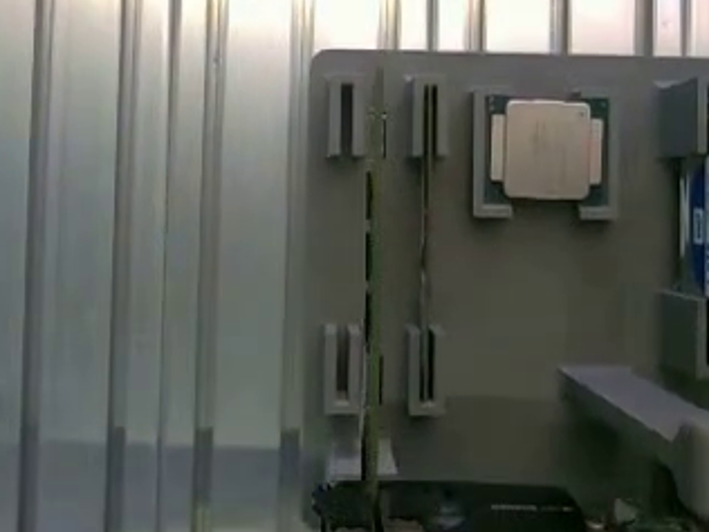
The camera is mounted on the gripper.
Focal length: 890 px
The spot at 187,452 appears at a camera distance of 16.1 in.
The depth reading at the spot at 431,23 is 15.9 in.
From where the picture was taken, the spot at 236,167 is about 15.8 in away.
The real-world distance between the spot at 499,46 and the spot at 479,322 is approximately 5.0 in.
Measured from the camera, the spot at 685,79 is 15.9 in away.
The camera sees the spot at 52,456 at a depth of 15.9 in.
